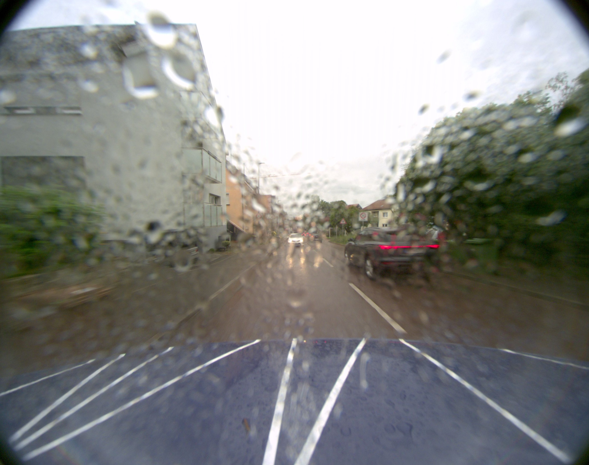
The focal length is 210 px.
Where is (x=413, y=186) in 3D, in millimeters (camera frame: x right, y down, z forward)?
(4608, -1884, 8100)

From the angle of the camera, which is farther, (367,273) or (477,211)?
(477,211)

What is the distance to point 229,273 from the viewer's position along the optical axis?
26.7 feet

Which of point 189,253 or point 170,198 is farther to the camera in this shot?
point 189,253

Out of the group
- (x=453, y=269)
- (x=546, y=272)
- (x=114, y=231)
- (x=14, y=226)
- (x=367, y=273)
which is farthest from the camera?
(x=546, y=272)

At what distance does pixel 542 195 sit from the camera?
20.9ft

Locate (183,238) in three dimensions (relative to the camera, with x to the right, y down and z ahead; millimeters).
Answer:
(-7220, 229, 13281)

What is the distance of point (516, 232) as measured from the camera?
402 inches

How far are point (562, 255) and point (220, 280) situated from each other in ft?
43.6

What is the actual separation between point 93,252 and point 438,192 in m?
9.71

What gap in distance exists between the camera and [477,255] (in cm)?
606

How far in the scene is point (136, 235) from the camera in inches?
301

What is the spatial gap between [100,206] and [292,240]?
16.1 meters

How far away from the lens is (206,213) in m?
11.0

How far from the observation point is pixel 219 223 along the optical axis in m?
12.8

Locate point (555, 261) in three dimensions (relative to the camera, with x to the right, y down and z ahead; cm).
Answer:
(1016, 104, 808)

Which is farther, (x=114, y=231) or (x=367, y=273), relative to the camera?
(x=114, y=231)

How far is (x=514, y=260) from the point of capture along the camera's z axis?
10.3 meters

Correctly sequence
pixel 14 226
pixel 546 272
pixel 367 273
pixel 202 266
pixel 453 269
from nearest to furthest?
pixel 14 226
pixel 453 269
pixel 367 273
pixel 546 272
pixel 202 266

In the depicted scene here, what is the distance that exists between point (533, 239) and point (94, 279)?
14.3 meters

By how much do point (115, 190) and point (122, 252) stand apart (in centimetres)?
219

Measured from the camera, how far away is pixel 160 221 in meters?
8.97

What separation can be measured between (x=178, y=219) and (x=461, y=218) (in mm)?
13874
